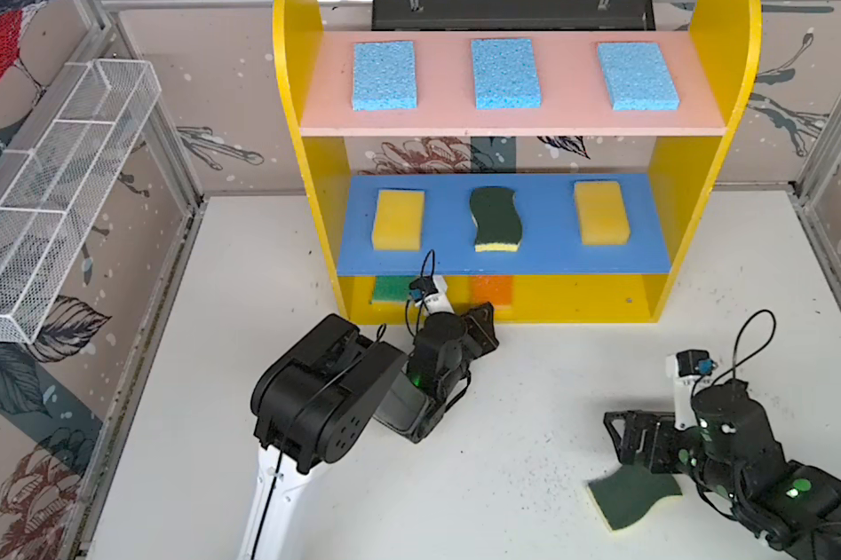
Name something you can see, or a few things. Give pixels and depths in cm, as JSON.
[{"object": "yellow sponge on scourers", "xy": [603, 216], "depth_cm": 97.7}, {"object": "white wire mesh basket", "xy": [87, 128], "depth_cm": 89.0}]
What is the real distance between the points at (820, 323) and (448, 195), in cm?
64.0
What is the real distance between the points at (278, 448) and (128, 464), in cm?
45.2
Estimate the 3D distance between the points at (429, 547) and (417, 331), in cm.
27.8
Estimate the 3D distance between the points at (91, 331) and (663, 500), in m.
0.857
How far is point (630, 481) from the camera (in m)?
0.864
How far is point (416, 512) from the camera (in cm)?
86.7
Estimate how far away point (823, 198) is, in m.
1.245
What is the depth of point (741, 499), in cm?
63.5
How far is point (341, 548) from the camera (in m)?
0.839
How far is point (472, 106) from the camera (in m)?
0.757
